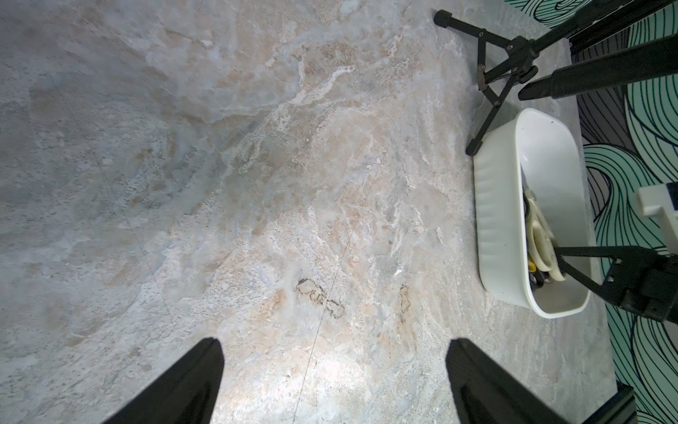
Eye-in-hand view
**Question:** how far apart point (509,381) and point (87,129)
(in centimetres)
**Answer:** The distance separating point (509,381) and point (87,129) is roughly 26.6cm.

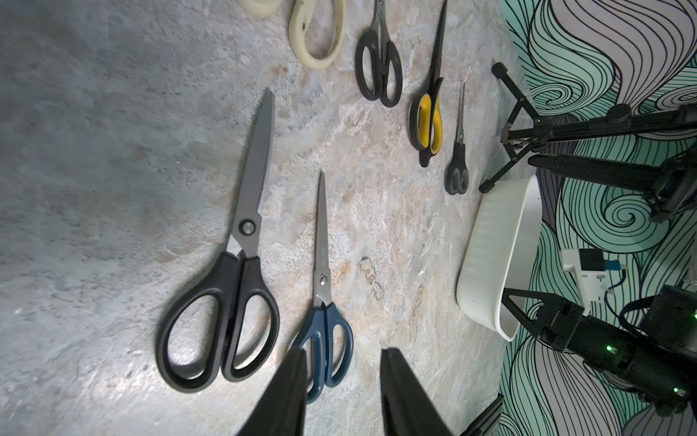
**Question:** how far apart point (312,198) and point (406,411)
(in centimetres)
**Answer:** The distance separating point (312,198) and point (406,411) is roughly 14.5cm.

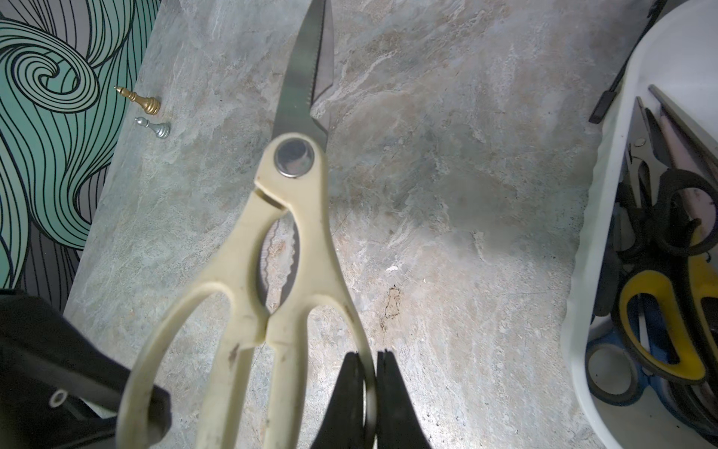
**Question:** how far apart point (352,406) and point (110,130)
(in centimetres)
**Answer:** The distance separating point (352,406) and point (110,130) is roughly 67.4cm.

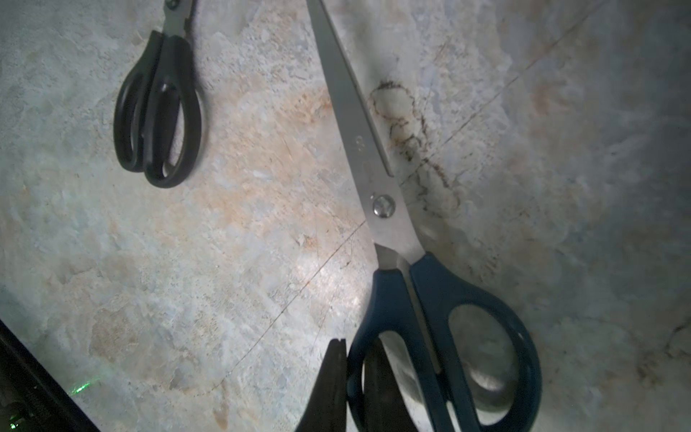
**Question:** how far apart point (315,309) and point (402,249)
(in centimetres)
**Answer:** The distance separating point (315,309) and point (402,249) is roughly 5.3cm.

